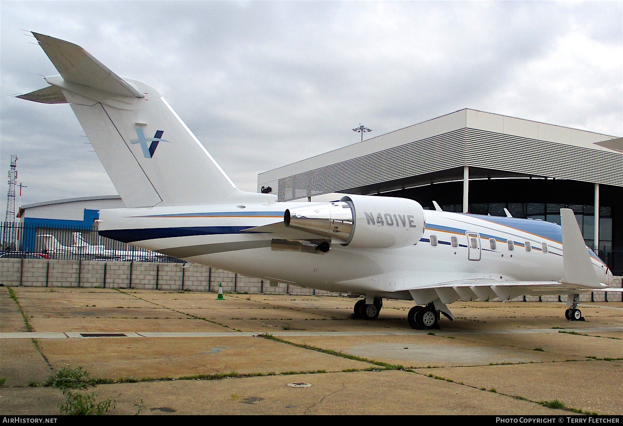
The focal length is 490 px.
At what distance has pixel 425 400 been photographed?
18.5ft

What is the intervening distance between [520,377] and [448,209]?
33016 millimetres

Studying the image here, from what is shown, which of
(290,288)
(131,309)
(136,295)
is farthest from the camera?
(290,288)

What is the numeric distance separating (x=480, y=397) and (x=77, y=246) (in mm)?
19785

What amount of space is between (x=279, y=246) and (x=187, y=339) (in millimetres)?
3148

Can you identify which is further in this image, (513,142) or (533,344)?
(513,142)

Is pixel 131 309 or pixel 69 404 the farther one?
pixel 131 309

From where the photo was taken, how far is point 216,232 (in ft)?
36.1

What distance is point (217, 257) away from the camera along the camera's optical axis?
11195 millimetres

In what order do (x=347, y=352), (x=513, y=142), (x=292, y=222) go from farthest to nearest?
(x=513, y=142) > (x=292, y=222) > (x=347, y=352)

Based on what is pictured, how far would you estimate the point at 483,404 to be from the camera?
553 cm

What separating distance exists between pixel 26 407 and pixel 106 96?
7334 millimetres

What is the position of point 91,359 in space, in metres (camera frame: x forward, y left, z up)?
(7.10, 3.16, -2.11)

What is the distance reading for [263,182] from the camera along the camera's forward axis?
4944 cm

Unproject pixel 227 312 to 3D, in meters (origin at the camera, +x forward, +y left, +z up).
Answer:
(14.20, 2.41, -2.86)

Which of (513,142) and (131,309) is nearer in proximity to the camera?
(131,309)

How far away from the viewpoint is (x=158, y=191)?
10852mm

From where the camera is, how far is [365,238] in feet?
37.7

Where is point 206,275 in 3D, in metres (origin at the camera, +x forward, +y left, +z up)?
(21.73, 4.62, -2.75)

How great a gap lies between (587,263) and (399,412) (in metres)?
6.24

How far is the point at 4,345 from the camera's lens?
7.78m

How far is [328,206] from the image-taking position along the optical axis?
36.7 feet

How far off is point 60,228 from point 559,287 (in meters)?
19.0
